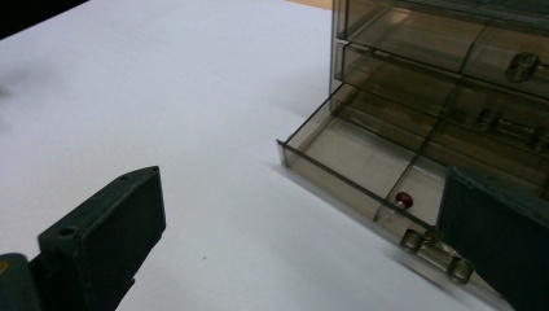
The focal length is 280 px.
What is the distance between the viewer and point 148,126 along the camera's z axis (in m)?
0.27

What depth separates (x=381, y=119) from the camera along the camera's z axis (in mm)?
212

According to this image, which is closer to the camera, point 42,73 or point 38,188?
point 38,188

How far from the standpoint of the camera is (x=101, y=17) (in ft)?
1.49

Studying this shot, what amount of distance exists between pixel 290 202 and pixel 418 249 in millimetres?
83

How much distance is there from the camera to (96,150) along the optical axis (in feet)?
0.84

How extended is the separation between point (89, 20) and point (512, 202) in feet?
1.89

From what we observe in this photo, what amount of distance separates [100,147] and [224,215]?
0.486ft

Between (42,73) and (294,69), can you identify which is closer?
(294,69)

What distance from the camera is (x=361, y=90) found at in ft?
0.68

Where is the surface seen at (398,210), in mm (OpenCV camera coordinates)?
(67, 30, 152)

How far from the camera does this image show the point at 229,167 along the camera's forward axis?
0.22 meters

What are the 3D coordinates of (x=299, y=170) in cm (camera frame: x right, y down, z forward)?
(1.8, 1.1, 20.2)

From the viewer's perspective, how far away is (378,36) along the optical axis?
0.570ft

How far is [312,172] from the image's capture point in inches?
7.51

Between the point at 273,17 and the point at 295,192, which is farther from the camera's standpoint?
the point at 273,17

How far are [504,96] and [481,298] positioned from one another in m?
0.11
